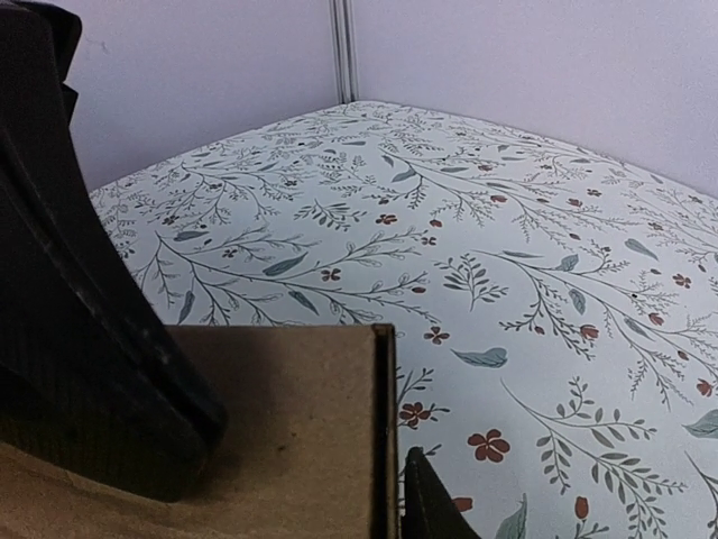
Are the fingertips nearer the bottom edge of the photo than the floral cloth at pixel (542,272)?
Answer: yes
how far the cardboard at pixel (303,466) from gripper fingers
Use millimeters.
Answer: 55 mm
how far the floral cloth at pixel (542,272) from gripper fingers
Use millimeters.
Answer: 189 mm
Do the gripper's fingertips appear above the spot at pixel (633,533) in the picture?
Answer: yes
